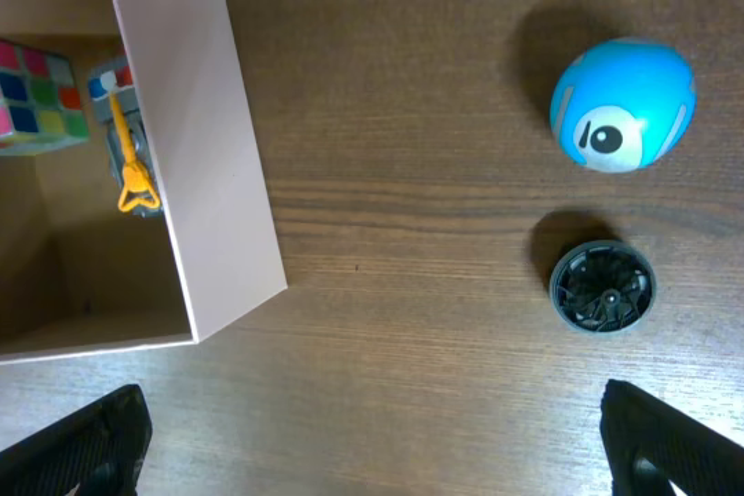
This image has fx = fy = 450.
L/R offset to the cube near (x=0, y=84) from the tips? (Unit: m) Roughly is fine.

About 0.21 m left.

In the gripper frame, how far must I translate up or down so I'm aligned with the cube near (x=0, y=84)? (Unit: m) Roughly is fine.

Go 0.05 m up.

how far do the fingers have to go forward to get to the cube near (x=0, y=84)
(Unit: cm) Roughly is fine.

Roughly 20 cm ahead of the tips.

